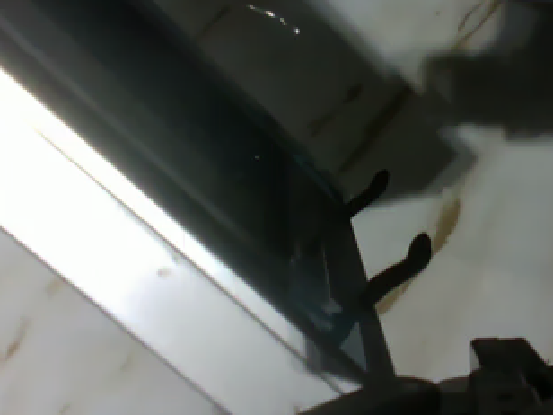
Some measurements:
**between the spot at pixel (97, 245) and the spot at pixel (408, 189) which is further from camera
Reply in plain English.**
The spot at pixel (408, 189).

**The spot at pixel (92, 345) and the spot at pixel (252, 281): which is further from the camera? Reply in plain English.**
I'd go with the spot at pixel (92, 345).

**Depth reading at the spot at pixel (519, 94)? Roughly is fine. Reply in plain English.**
About 45 cm.

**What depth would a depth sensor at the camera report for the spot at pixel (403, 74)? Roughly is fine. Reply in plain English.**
It's 45 cm away.

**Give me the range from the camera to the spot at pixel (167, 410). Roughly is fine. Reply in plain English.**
50 cm from the camera.

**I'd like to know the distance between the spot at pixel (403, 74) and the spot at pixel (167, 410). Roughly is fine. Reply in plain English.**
24 cm or so.

